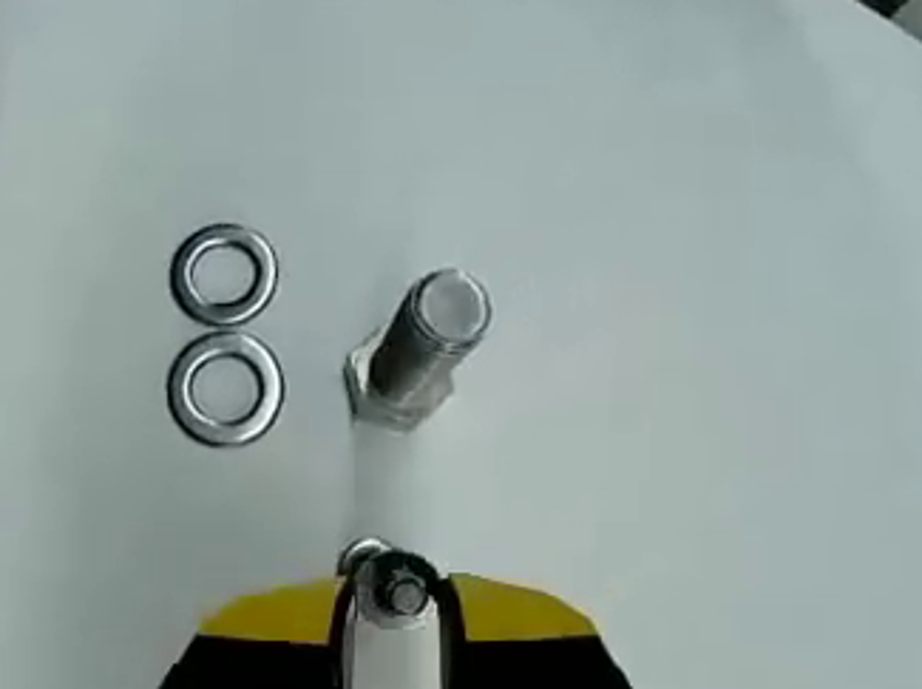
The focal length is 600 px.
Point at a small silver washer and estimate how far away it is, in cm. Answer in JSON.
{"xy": [242, 350], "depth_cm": 18.4}
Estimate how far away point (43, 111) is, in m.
0.205
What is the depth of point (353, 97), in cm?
22.8
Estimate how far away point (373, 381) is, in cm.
17.2
